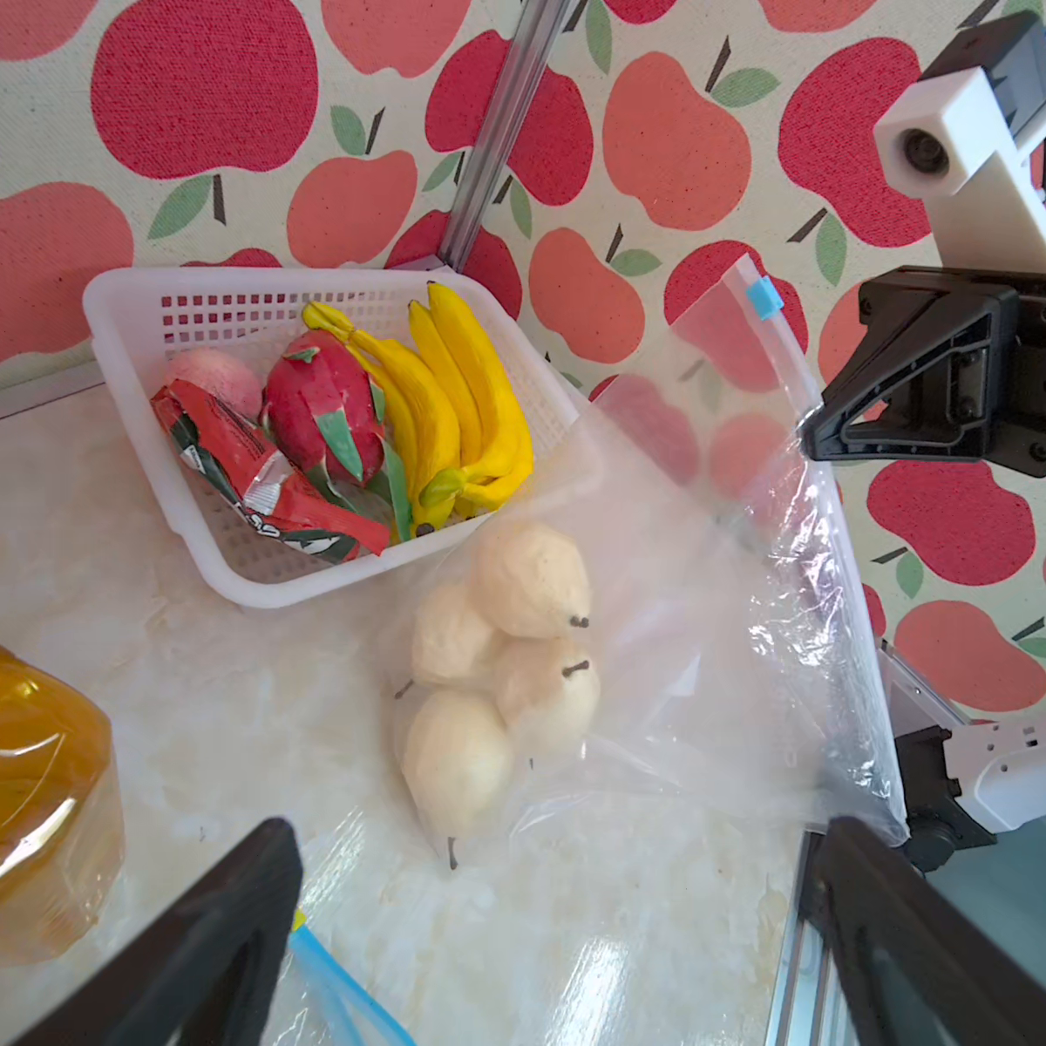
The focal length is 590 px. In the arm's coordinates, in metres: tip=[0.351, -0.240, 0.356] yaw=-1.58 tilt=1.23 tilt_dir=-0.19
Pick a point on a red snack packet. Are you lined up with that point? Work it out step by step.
Red snack packet: pixel (255, 463)
Going straight down, the gripper lands at: (285, 1000)
Gap right in the picture ≈ -0.101 m
Gap up in the picture ≈ 0.227 m
Picture right, in the arm's axes = (cos(yaw), sin(yaw)) = (cos(-1.58), sin(-1.58)) = (-0.009, -1.000)
Picture up, in the arm's axes = (-sin(yaw), cos(yaw)) = (1.000, -0.009)
Move = gap right × picture right + gap up × picture up = -0.101 × (-0.009, -1.000) + 0.227 × (1.000, -0.009) = (0.228, 0.099) m
Goal = tip + move = (0.351, -0.240) + (0.228, 0.099) = (0.579, -0.141) m
Distance to move = √(0.228² + 0.099²) = 0.249 m
Lined up (within 0.02 m)? 0.249 ≥ 0.02, so no
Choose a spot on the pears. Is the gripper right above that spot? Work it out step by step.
Pears: pixel (526, 652)
Going straight down, the gripper lands at: (285, 1000)
Gap right in the picture ≈ 0.073 m
Gap up in the picture ≈ 0.146 m
Picture right, in the arm's axes = (cos(yaw), sin(yaw)) = (cos(-1.58), sin(-1.58)) = (-0.009, -1.000)
Picture up, in the arm's axes = (-sin(yaw), cos(yaw)) = (1.000, -0.009)
Move = gap right × picture right + gap up × picture up = 0.073 × (-0.009, -1.000) + 0.146 × (1.000, -0.009) = (0.145, -0.074) m
Goal = tip + move = (0.351, -0.240) + (0.145, -0.074) = (0.496, -0.314) m
Distance to move = √(0.145² + (-0.074)²) = 0.163 m
Lined up (within 0.02 m)? 0.163 ≥ 0.02, so no
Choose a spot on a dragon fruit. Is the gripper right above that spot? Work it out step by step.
Dragon fruit: pixel (323, 408)
Going straight down, the gripper lands at: (285, 1000)
Gap right in the picture ≈ -0.082 m, ignoring height (the point only appears right of the landing spot because of the viewpoint)
Gap up in the picture ≈ 0.328 m
Picture right, in the arm's axes = (cos(yaw), sin(yaw)) = (cos(-1.58), sin(-1.58)) = (-0.009, -1.000)
Picture up, in the arm's axes = (-sin(yaw), cos(yaw)) = (1.000, -0.009)
Move = gap right × picture right + gap up × picture up = -0.082 × (-0.009, -1.000) + 0.328 × (1.000, -0.009) = (0.329, 0.079) m
Goal = tip + move = (0.351, -0.240) + (0.329, 0.079) = (0.680, -0.161) m
Distance to move = √(0.329² + 0.079²) = 0.338 m
Lined up (within 0.02 m)? 0.338 ≥ 0.02, so no
